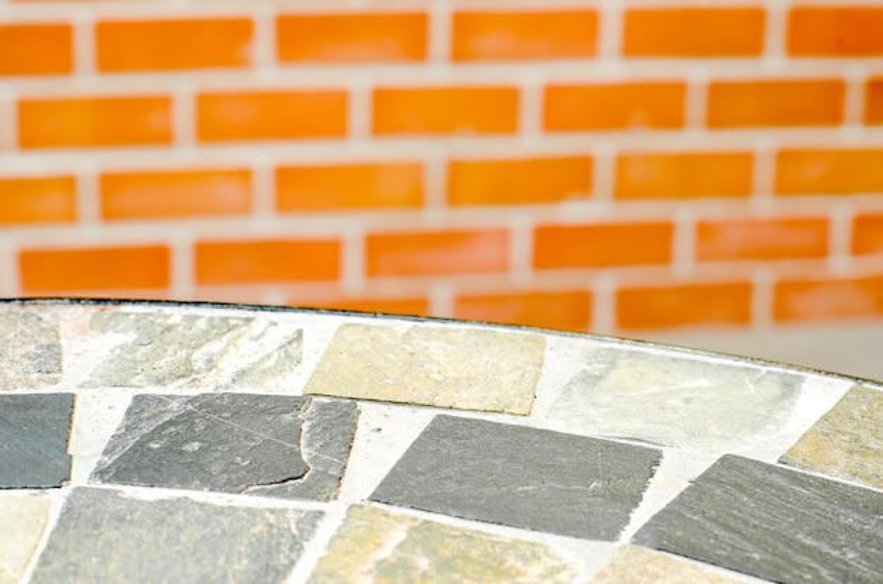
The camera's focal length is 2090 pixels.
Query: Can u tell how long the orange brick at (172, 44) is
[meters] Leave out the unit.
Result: 0.20
